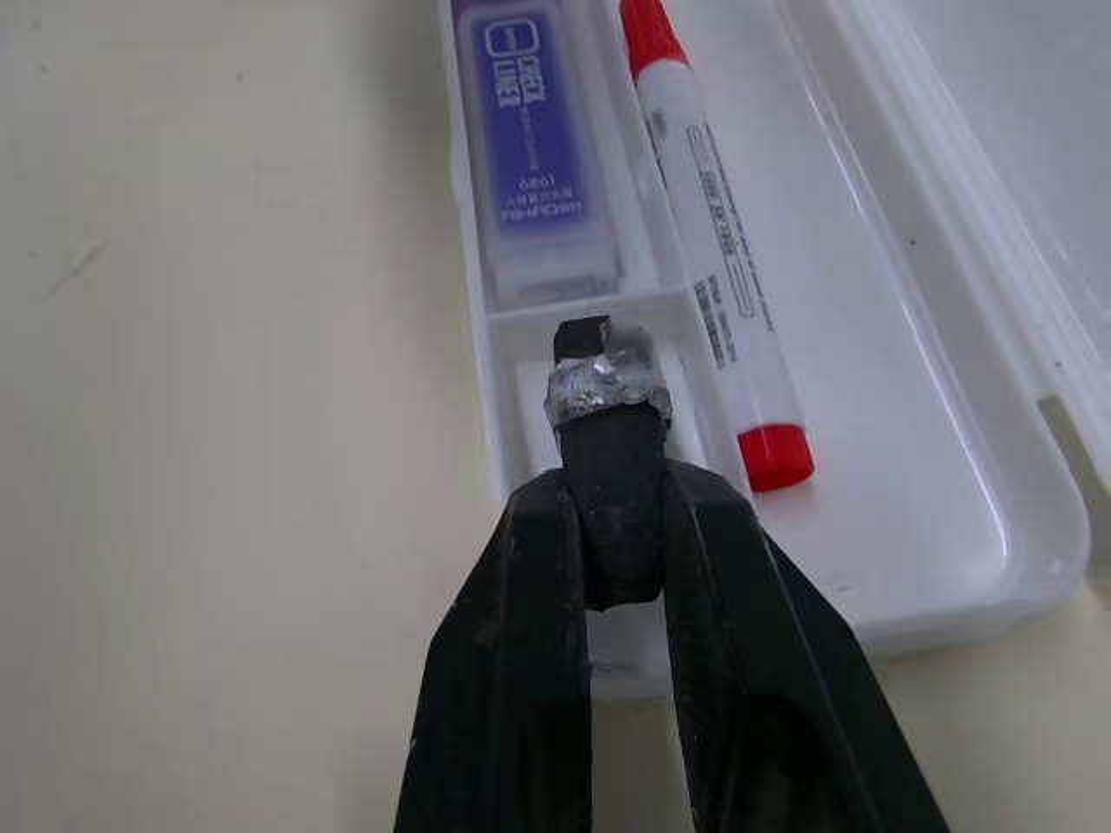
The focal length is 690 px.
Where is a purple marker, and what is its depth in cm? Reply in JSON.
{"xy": [537, 155], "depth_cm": 13.7}
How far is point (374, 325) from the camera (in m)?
0.14
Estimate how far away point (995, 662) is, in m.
0.11
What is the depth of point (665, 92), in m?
0.14
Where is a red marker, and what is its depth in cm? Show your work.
Pixel: (712, 262)
Edges: (683, 249), (743, 233)
Span in the image = √((743 − 683)² + (249 − 233)²) = 62 px
Physical span ≈ 1.2 cm
Depth = focal length × physical span / span in the image = 690 × 1.2 / 62 = 13.4 cm
